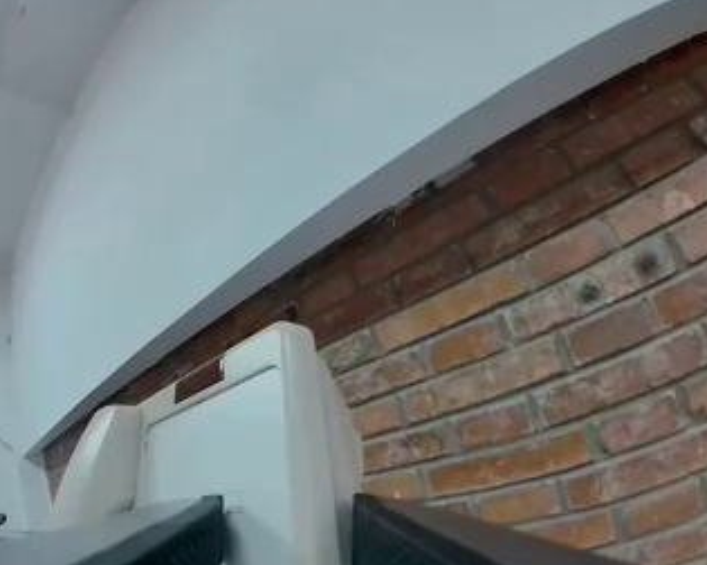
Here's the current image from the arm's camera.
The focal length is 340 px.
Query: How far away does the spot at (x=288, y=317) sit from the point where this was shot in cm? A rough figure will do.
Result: About 65 centimeters.
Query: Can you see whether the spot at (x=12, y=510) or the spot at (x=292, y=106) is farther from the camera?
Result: The spot at (x=12, y=510) is further.
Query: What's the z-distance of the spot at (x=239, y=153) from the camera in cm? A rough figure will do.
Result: Its depth is about 58 centimeters.
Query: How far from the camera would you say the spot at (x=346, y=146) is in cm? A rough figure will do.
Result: The camera is 46 centimeters from the spot at (x=346, y=146).
